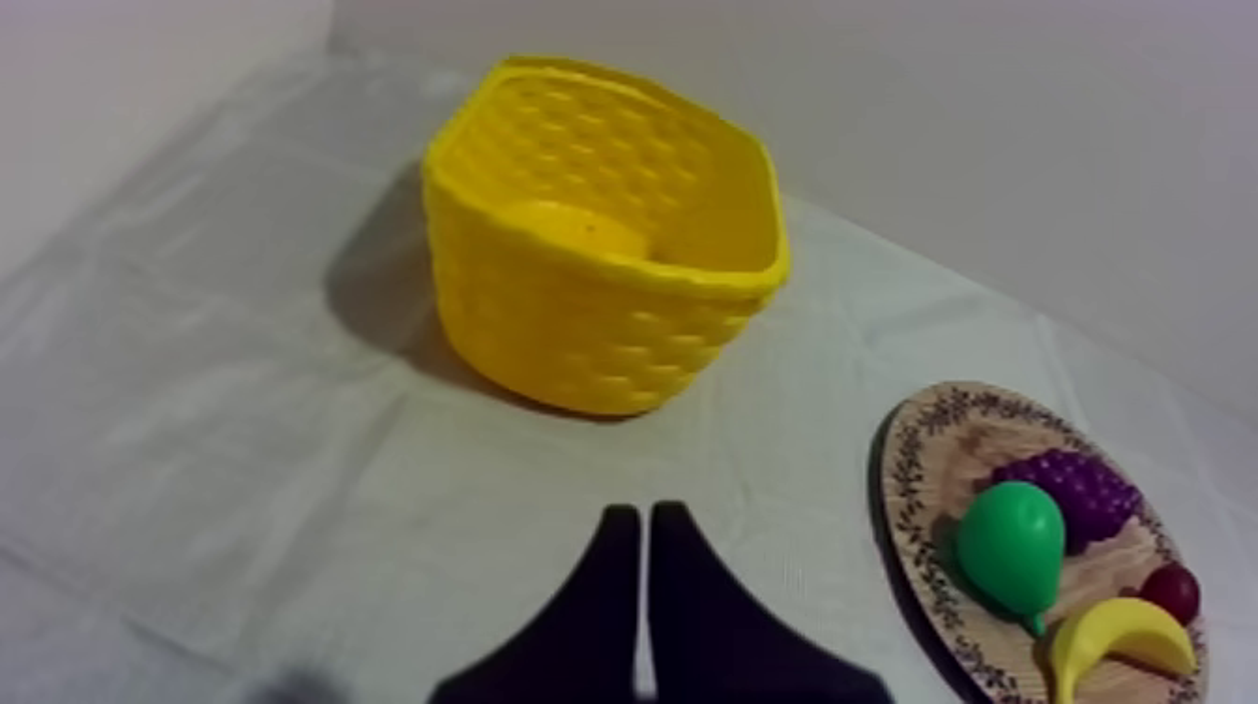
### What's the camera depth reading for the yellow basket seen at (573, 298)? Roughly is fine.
Approximately 322 mm.

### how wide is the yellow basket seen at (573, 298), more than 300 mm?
No.

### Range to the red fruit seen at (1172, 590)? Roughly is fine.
Approximately 371 mm.

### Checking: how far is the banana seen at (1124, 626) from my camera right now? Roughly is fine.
Approximately 345 mm.

